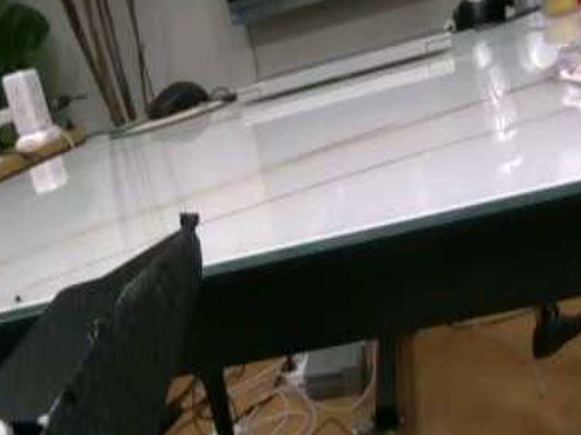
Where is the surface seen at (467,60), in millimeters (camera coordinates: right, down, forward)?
(195, -131, 577)

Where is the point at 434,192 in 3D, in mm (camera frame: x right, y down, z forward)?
(67, -9, 246)

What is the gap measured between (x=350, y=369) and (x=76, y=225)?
1.29 meters

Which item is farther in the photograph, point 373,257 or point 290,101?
point 290,101

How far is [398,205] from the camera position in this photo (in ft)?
0.81

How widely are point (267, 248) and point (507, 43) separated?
1.514ft

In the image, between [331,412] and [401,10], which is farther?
[401,10]

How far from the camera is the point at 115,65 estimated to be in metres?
2.55

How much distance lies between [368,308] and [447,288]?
0.120 ft

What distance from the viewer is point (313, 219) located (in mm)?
267

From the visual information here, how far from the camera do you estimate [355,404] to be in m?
1.55

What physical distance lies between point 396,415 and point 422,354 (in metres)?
0.42

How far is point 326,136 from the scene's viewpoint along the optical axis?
1.408 feet

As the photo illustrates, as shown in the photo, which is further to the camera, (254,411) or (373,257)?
(254,411)

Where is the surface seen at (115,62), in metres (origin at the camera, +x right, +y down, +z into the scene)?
(-0.774, -0.519, 2.549)

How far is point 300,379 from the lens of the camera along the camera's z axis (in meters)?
1.71

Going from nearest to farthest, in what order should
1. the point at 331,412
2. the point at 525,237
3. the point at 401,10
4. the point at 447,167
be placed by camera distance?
1. the point at 525,237
2. the point at 447,167
3. the point at 331,412
4. the point at 401,10

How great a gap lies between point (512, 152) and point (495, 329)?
1492 millimetres

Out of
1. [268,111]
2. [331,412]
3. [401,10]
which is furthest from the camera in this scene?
[401,10]

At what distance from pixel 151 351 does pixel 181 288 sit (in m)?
0.01

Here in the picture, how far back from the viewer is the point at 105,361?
8.7cm

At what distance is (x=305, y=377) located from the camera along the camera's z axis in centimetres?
163.0

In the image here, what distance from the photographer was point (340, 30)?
2.54m
